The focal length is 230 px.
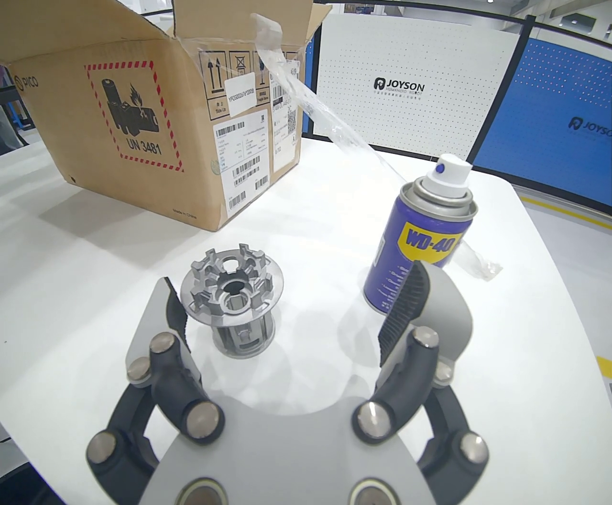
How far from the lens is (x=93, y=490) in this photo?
10.3 centimetres

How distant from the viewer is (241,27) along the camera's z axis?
0.185 m

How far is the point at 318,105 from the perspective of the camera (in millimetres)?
214

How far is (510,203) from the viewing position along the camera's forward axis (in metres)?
0.327

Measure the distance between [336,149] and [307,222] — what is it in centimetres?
26.1

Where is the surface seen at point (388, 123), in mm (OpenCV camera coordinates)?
(848, -1209, 2034)

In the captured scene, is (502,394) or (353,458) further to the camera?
(502,394)

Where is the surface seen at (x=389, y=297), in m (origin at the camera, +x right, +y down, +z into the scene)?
(0.067, 0.030, 0.165)

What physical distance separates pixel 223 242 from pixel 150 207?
112 millimetres

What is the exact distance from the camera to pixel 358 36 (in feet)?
5.611

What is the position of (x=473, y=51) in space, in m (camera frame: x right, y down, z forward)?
(1.289, -1.482, 1.469)

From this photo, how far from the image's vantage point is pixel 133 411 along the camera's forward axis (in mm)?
72

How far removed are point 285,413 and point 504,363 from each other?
0.511ft

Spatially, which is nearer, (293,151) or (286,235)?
(286,235)

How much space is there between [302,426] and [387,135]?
8.223 feet

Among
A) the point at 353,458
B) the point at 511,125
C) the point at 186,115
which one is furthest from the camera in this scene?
the point at 511,125

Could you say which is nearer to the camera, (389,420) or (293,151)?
(389,420)

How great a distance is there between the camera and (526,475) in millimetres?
108

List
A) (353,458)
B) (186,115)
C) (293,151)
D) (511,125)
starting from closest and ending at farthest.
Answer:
(353,458) → (186,115) → (293,151) → (511,125)

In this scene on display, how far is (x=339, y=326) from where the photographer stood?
0.569ft

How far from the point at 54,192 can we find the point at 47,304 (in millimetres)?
235

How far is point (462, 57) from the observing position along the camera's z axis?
1523 mm
